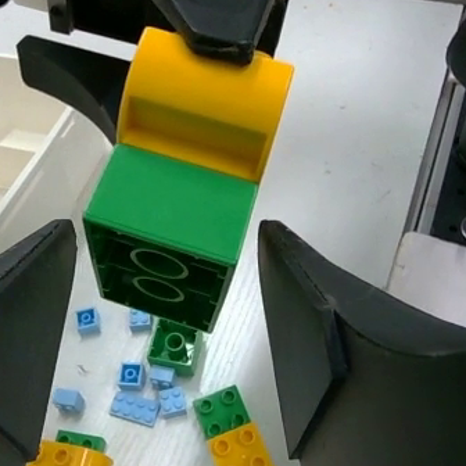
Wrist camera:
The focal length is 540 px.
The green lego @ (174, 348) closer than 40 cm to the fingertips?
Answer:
yes
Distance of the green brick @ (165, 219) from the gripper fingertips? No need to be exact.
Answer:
About 4 cm straight-line.
